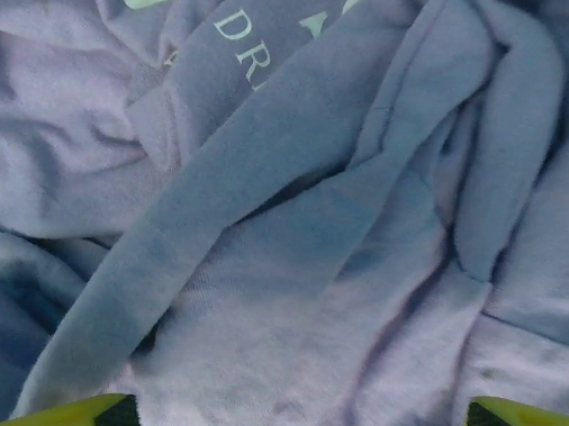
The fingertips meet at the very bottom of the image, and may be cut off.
Measured sideways from the fingers, the position of the purple shirt located at 304,270 is 0.1 cm to the right.
Looking through the camera, the purple shirt located at 304,270 is about 10.2 cm away.
